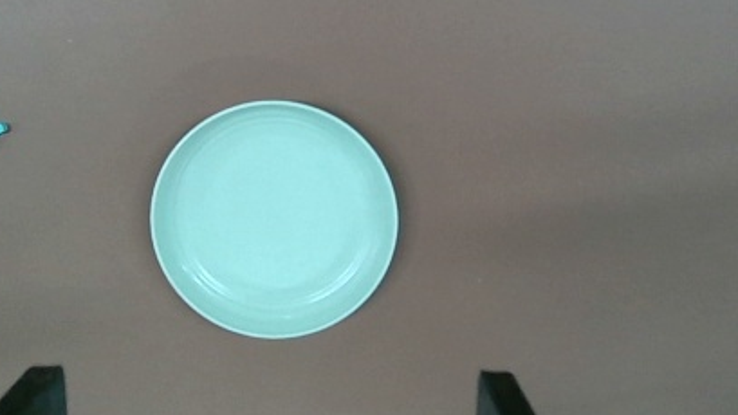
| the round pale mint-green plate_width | 198 mm |
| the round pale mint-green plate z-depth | 579 mm |
